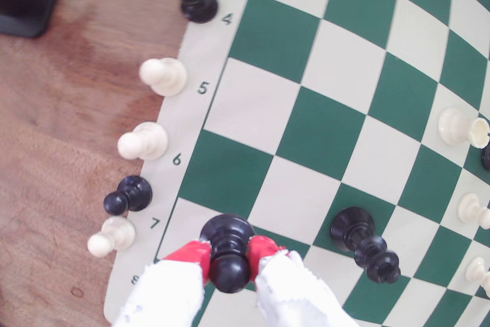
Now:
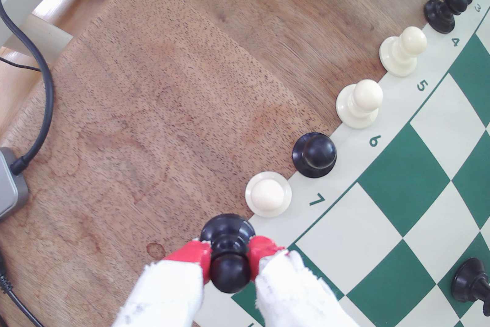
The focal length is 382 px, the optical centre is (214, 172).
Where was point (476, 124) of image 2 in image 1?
[283, 88]
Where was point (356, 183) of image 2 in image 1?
[179, 198]
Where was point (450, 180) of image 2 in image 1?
[274, 155]
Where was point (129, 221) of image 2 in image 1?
[53, 280]
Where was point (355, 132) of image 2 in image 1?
[158, 161]
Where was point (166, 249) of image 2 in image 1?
[82, 289]
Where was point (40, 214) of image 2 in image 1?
[7, 293]
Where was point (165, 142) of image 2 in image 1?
[44, 223]
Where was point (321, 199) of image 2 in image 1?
[157, 221]
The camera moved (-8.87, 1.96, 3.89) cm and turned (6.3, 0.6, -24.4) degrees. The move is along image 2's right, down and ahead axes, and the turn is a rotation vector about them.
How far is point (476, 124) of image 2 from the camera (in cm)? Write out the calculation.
Match in image 1: (283, 88)
Lens distortion: too large to triangulate
Estimated depth ~ 14.3 cm
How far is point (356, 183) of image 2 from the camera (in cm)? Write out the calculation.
Match in image 1: (179, 198)
Lens distortion: too large to triangulate
Estimated depth ~ 15.1 cm
